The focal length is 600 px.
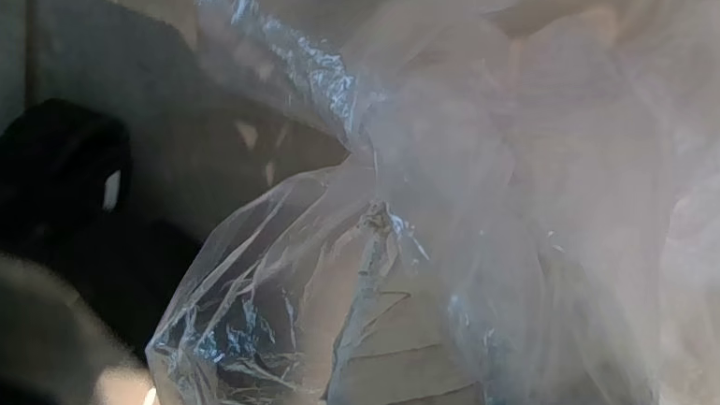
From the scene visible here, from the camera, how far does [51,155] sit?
18.60 inches

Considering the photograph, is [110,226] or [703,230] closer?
[110,226]

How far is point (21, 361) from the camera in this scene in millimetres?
393

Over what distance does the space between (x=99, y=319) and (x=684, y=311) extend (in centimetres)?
48.0

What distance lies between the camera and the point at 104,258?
1.316 feet

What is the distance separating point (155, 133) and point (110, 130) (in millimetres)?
64

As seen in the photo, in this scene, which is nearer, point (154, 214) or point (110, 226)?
point (110, 226)

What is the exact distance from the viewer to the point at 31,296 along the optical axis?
0.376 m

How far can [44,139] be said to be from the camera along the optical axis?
1.597 ft

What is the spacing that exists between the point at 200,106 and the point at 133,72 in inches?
2.76

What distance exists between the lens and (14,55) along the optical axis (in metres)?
0.595

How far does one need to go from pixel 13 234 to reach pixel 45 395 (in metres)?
0.102

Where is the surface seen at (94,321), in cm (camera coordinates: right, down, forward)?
(-15.7, 7.0, 37.7)

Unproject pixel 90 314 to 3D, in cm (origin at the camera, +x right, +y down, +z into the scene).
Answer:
(-15.9, 6.6, 37.6)

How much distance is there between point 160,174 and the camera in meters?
0.615

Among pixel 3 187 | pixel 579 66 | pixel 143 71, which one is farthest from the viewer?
pixel 143 71

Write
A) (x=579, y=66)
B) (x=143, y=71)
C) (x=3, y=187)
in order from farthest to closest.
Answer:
(x=143, y=71) → (x=579, y=66) → (x=3, y=187)

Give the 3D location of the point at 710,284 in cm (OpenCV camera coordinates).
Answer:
(31.9, 7.5, 53.7)

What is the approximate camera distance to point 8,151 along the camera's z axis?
0.463 metres

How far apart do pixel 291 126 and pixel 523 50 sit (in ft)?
0.726

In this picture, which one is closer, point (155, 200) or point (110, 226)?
point (110, 226)

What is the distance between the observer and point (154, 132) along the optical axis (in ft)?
1.964

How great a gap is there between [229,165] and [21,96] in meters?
0.216
